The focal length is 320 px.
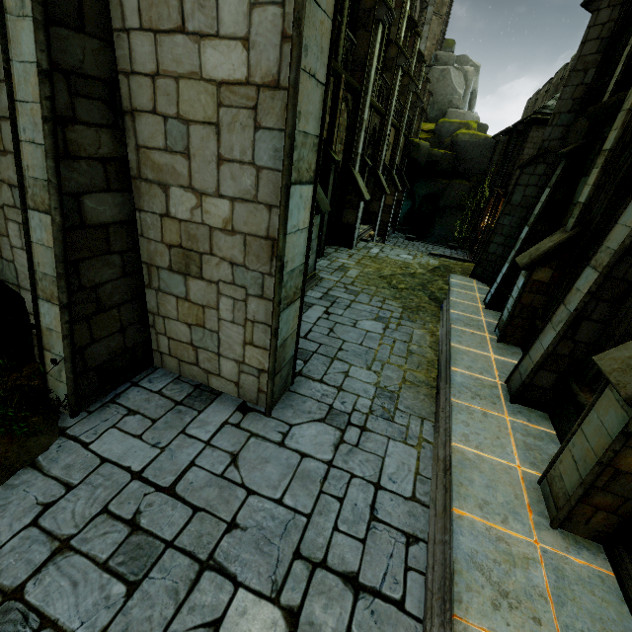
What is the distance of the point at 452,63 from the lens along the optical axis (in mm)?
37812

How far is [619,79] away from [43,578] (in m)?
13.1

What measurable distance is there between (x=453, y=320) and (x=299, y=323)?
18.1 ft

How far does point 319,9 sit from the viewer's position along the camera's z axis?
130 inches

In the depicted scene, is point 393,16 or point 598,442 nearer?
point 598,442

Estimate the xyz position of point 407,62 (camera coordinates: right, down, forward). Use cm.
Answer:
(502, -1391, 1736)

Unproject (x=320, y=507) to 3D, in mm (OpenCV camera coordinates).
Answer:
(56, 2428, 4016)

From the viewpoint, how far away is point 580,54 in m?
9.23

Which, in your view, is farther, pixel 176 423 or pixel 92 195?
pixel 176 423

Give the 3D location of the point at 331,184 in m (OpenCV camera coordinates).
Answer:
(0.62, -5.30, 12.70)

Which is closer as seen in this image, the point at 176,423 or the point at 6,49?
the point at 6,49

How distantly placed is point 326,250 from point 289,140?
38.9 ft

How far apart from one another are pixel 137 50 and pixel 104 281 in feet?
9.79

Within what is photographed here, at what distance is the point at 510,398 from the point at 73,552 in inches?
271

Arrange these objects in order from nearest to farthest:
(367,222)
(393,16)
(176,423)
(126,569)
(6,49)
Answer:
1. (126,569)
2. (6,49)
3. (176,423)
4. (393,16)
5. (367,222)

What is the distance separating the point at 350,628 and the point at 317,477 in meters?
1.59

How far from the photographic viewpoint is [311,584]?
3.28 meters

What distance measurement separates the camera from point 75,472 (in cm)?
402

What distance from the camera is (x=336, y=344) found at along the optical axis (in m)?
7.60

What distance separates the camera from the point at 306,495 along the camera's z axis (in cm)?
414

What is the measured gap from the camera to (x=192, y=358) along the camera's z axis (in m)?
5.62

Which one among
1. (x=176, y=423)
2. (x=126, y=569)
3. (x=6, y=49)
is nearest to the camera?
(x=126, y=569)

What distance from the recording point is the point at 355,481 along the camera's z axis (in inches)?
173
